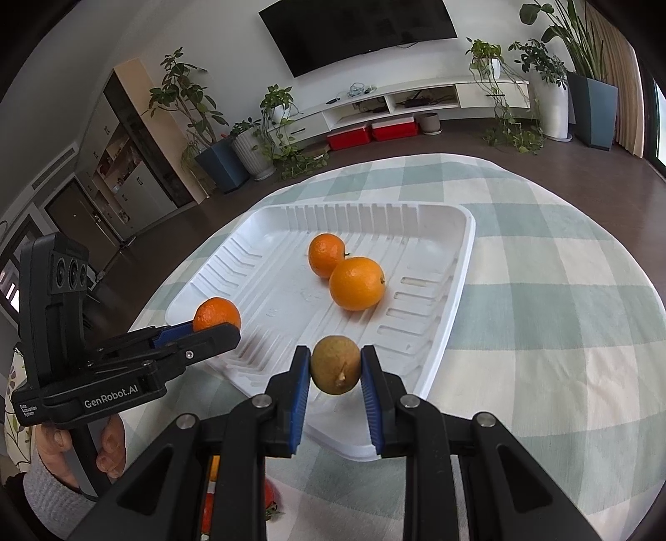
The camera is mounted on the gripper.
dist the brown fruit seen at (x=335, y=364) to the surface at (x=479, y=128)? (in m) Round it.
=> 2.08
Would you say the surface at (x=475, y=330) or the brown fruit seen at (x=335, y=364) is farther from the camera?
=> surface at (x=475, y=330)
How far is the surface at (x=125, y=255) from me, looking through this camera? (in m) Round it.
=> 3.28
how far away is the surface at (x=125, y=193) from the camera in this shot
(in m) Round it.
=> 2.90
